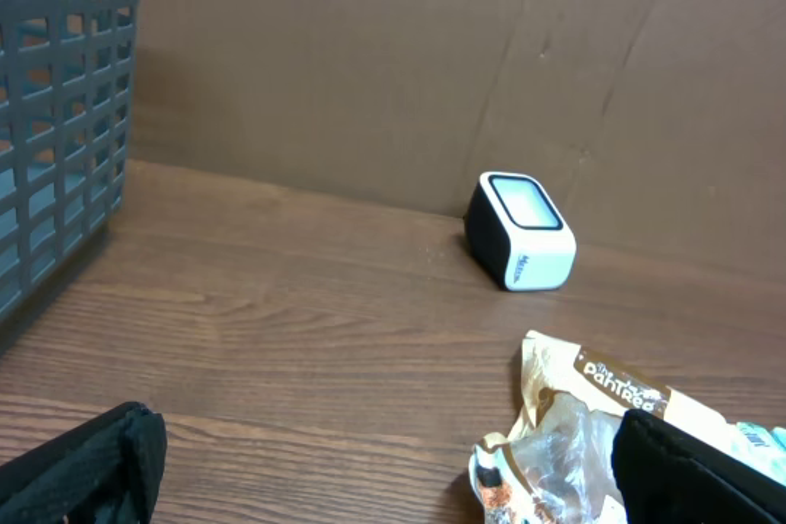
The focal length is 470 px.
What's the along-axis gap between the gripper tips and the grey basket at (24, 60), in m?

0.171 m

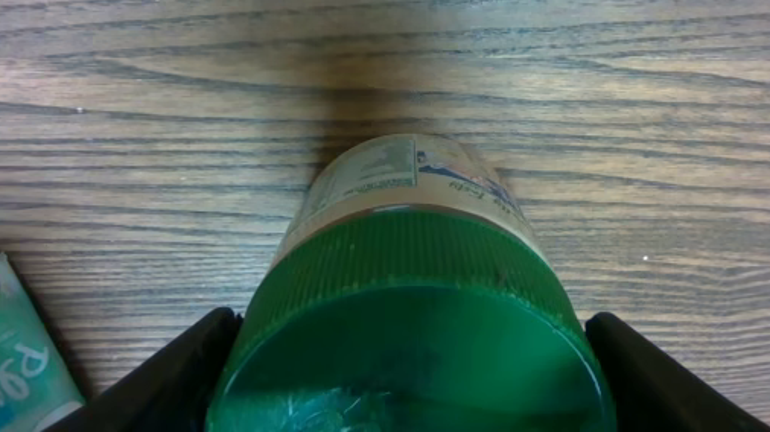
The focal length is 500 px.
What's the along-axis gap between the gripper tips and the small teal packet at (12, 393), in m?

0.023 m

